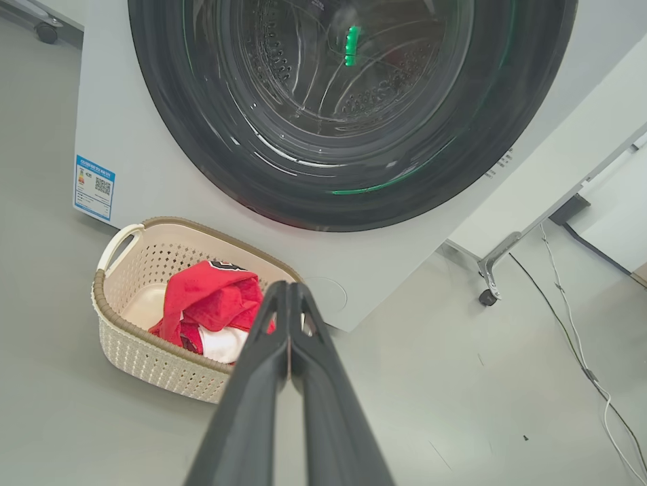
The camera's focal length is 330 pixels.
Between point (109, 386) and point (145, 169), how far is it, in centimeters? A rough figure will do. 31cm
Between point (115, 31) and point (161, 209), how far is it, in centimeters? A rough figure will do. 25cm
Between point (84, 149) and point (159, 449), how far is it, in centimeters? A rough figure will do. 44cm
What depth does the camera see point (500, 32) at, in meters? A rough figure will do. 0.35m
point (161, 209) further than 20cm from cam yes
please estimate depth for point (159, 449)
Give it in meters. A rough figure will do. 0.38m
